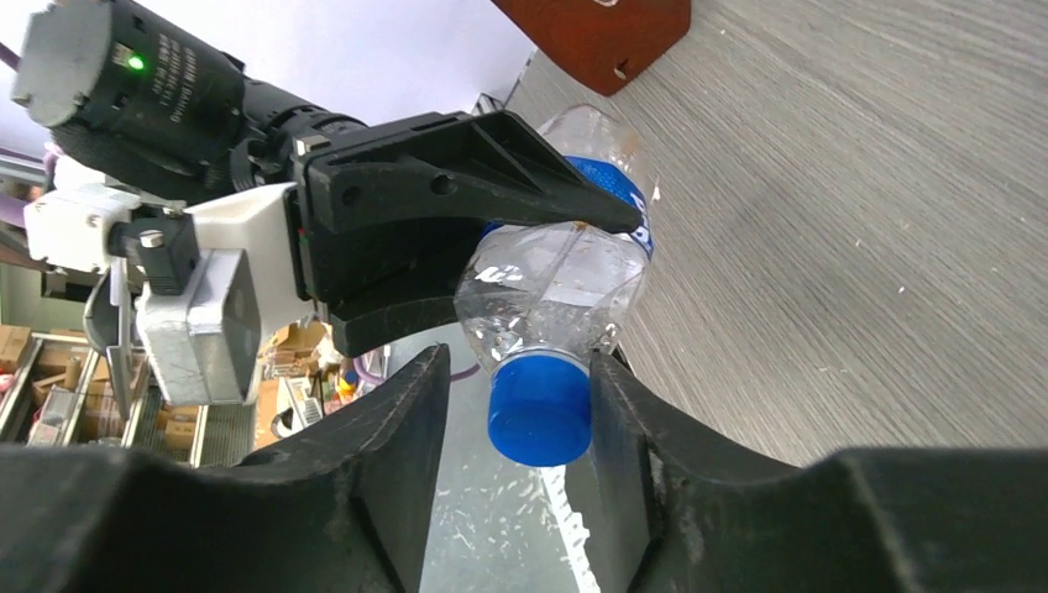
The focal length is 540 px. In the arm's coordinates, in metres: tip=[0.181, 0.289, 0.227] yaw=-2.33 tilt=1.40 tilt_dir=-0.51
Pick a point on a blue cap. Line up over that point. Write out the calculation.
Blue cap: pixel (540, 433)
Where the gripper would land: (877, 427)
Gap right in the picture ≈ 0.004 m
Gap up in the picture ≈ -0.021 m
Picture right, in the arm's axes = (cos(yaw), sin(yaw)) = (cos(-2.33), sin(-2.33)) = (-0.688, -0.725)
Picture up, in the arm's axes = (-sin(yaw), cos(yaw)) = (0.725, -0.688)
Move = gap right × picture right + gap up × picture up = 0.004 × (-0.688, -0.725) + (-0.021) × (0.725, -0.688) = (-0.018, 0.012) m
Target = tip + move = (0.181, 0.289) + (-0.018, 0.012) = (0.163, 0.301) m
Length of the move = √((-0.018)² + 0.012²) = 0.022 m
Lined up to begin with (within 0.02 m)? 0.022 ≥ 0.02, so no
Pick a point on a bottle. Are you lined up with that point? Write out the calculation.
Bottle: pixel (551, 284)
Where the gripper would land: (877, 427)
Gap right in the picture ≈ -0.008 m
Gap up in the picture ≈ 0.031 m
Picture right, in the arm's axes = (cos(yaw), sin(yaw)) = (cos(-2.33), sin(-2.33)) = (-0.688, -0.725)
Picture up, in the arm's axes = (-sin(yaw), cos(yaw)) = (0.725, -0.688)
Move = gap right × picture right + gap up × picture up = -0.008 × (-0.688, -0.725) + 0.031 × (0.725, -0.688) = (0.028, -0.016) m
Target = tip + move = (0.181, 0.289) + (0.028, -0.016) = (0.209, 0.273) m
Length of the move = √(0.028² + (-0.016)²) = 0.032 m
Lined up (within 0.02 m)? 0.032 ≥ 0.02, so no
